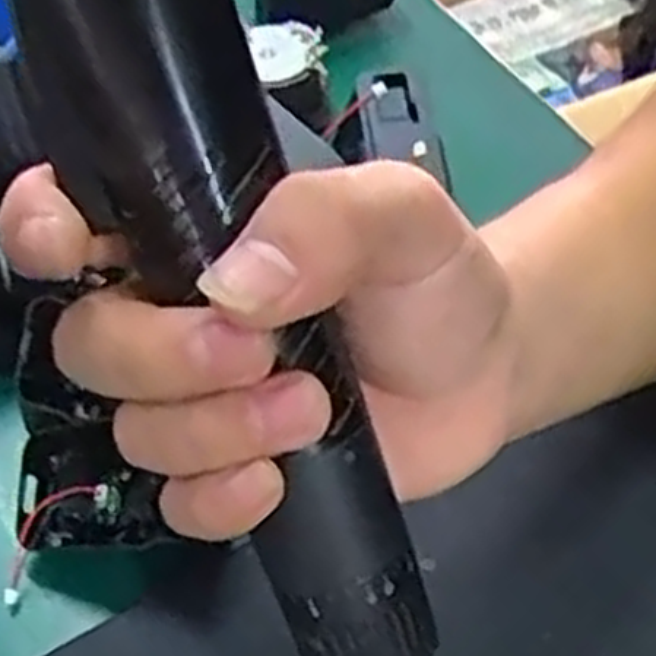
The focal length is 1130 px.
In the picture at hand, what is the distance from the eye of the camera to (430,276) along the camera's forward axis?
0.24 meters

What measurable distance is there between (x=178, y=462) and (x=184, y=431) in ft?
0.03

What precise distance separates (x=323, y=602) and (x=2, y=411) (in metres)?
0.21

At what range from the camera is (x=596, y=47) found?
1.11 meters

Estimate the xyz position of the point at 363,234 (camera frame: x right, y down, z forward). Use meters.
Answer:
(0.007, -0.017, 0.219)

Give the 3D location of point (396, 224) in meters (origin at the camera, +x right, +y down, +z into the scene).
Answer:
(0.013, -0.019, 0.226)

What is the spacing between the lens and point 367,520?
24.6cm

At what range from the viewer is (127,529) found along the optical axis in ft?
1.22

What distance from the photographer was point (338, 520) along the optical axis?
24.3cm

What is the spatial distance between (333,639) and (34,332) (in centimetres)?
17.8

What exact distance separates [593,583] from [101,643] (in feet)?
0.53

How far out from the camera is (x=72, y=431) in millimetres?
377

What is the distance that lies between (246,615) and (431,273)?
0.15 metres

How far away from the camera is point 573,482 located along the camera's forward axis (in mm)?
385

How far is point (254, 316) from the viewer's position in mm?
208

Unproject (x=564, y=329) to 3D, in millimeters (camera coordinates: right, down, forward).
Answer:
(61, 1, 294)

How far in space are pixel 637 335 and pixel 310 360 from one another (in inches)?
5.07

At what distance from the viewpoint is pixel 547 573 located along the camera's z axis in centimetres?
36.3
